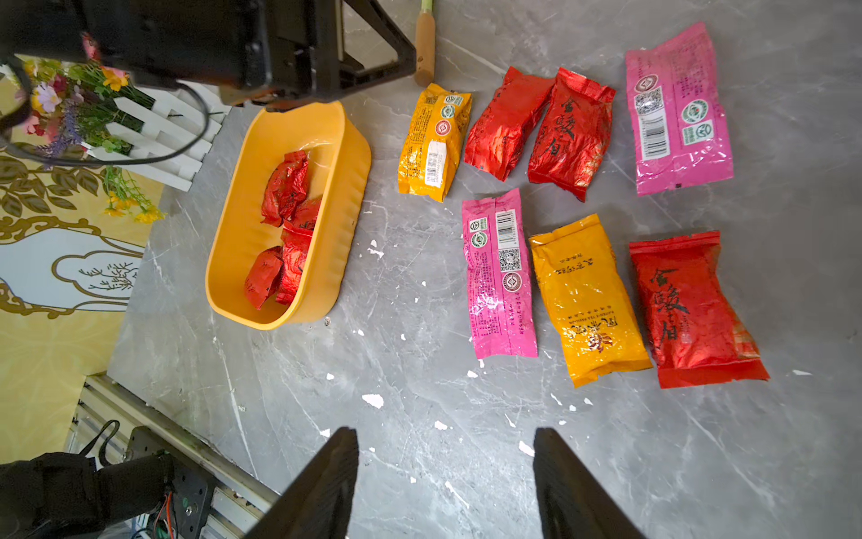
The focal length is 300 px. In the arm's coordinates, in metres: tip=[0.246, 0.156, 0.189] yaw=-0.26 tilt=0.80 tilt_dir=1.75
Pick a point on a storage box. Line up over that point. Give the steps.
Storage box: pixel (243, 187)
Where the gripper would land: (527, 387)
Offset right in the picture ≈ -0.324 m
Offset up in the picture ≈ 0.211 m
Picture right, in the arm's axes = (cos(yaw), sin(yaw)) = (cos(-0.26), sin(-0.26)) = (0.966, -0.257)
Picture up, in the arm's axes = (-sin(yaw), cos(yaw)) = (0.257, 0.966)
Move = offset right × picture right + offset up × picture up = -0.324 × (0.966, -0.257) + 0.211 × (0.257, 0.966) = (-0.259, 0.287) m
Goal = tip + move = (0.246, 0.156) + (-0.259, 0.287) = (-0.013, 0.443) m
Length of the move = √((-0.259)² + 0.287²) = 0.387 m
Lined up before the move (within 0.02 m)? 0.387 ≥ 0.02, so no
